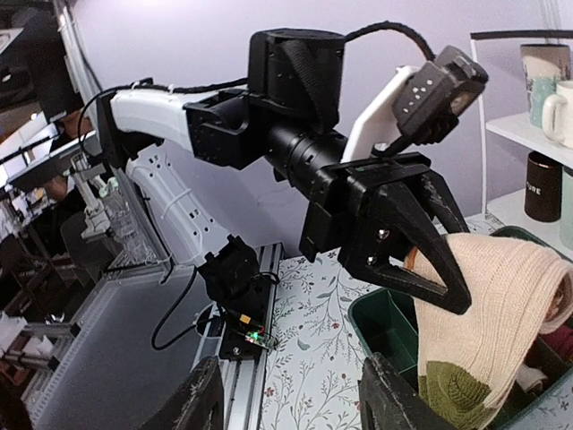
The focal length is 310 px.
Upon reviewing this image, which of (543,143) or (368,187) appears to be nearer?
(368,187)

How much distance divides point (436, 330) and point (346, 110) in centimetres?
49.5

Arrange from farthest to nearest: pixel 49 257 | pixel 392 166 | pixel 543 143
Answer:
1. pixel 49 257
2. pixel 543 143
3. pixel 392 166

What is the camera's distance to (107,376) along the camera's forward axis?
1.487 feet

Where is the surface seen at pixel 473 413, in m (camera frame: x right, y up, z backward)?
(0.083, -0.090, -0.100)

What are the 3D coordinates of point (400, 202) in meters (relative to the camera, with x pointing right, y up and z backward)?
(0.059, 0.005, -0.154)

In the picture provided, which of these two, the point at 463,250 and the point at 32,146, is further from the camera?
the point at 32,146

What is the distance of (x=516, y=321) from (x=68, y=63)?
84.4 cm

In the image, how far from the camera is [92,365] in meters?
0.487

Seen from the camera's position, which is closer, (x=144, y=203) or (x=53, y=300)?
(x=144, y=203)

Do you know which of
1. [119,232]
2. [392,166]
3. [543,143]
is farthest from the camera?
[119,232]

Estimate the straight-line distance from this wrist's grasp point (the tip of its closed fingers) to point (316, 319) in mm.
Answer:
406

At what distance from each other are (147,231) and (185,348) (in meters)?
0.336

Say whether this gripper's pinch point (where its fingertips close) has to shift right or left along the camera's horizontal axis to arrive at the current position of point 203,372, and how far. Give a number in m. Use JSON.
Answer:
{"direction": "left", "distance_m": 0.026}

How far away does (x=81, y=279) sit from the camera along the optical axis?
2.563 meters

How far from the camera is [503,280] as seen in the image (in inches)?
4.21

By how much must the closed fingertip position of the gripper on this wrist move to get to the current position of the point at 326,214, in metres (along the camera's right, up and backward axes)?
(0.020, 0.052, -0.076)

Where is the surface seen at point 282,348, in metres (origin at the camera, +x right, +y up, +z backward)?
(-0.009, -0.210, -0.442)

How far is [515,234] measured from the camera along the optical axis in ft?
1.266

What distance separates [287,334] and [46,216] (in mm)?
3558

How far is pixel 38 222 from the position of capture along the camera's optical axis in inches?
103.57

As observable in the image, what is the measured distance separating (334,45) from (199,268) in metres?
0.375

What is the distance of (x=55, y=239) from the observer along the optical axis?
2.782 metres

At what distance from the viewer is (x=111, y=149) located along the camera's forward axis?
0.396 meters

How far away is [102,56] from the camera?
521 mm

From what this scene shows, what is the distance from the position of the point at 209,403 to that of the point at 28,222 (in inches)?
145.47

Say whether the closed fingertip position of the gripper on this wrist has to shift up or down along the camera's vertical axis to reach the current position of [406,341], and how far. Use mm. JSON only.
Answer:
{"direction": "down", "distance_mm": 119}
